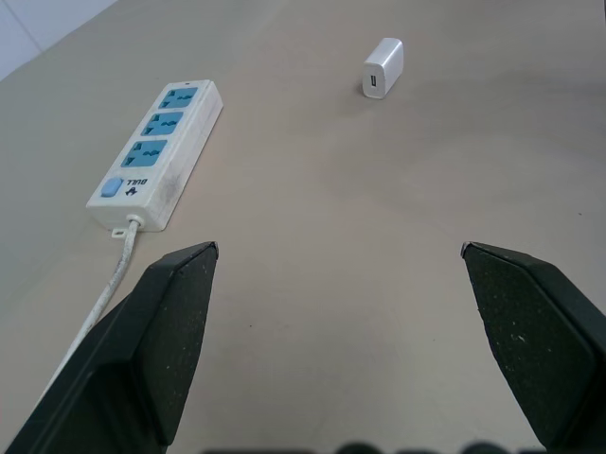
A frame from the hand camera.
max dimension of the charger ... 5.7 cm
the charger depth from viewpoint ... 32.6 cm
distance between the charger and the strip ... 20.4 cm
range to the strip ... 30.3 cm
